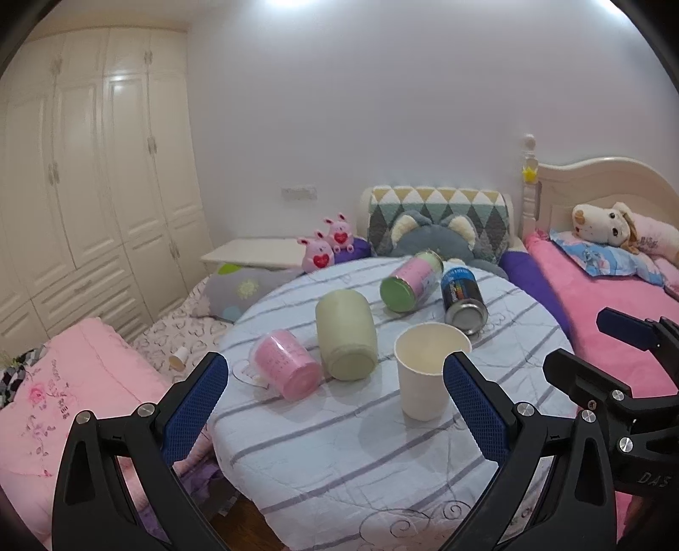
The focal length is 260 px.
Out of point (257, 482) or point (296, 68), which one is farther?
point (296, 68)

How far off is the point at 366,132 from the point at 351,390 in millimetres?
1270

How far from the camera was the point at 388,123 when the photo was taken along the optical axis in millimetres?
1122

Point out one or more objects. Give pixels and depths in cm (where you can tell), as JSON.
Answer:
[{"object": "pale green cup", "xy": [346, 339], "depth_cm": 28.5}, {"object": "wardrobe", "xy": [85, 190]}, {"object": "pink cup", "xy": [286, 366], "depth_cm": 26.4}, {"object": "pink bed", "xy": [603, 297]}, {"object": "blue can", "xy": [462, 297], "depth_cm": 32.7}, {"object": "pink-and-green can", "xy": [409, 282], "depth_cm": 39.1}]

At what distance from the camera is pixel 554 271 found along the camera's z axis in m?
0.726

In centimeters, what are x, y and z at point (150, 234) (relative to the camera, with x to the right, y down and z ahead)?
(-128.0, -31.2, 149.4)

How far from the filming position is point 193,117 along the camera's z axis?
1.548m

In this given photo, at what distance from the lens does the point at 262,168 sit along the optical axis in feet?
5.027

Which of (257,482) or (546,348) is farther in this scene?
(546,348)

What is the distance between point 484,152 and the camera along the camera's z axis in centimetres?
99.4

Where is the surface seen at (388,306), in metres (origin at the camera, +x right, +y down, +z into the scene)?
(0.092, 0.046, 0.427)

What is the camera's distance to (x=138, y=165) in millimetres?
1289

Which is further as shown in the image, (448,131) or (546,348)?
(448,131)

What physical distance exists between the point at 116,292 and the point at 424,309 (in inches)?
70.83

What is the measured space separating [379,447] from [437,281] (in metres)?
0.319

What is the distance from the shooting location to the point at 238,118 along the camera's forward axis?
1.417m

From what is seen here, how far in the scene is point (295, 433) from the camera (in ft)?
0.769

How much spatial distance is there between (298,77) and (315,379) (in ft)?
5.071
